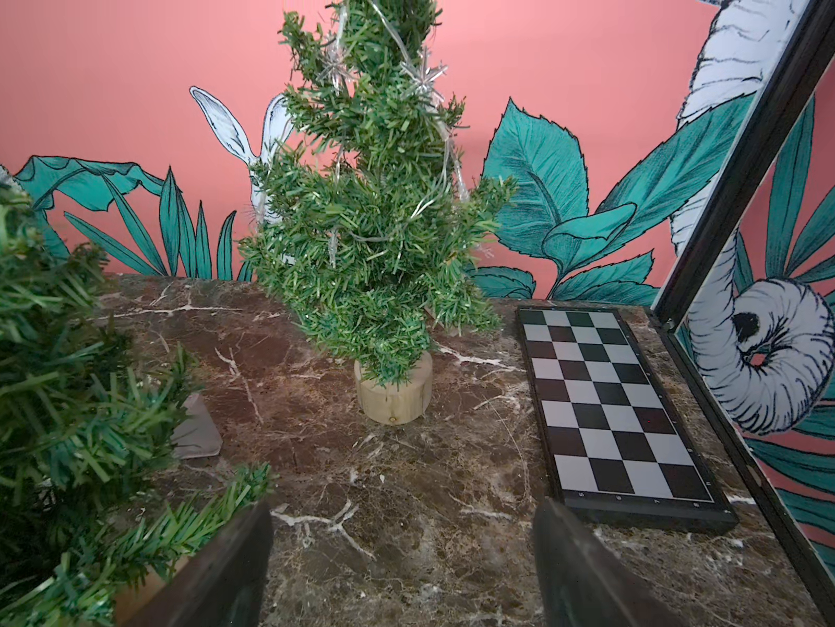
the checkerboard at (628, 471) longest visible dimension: 0.28m
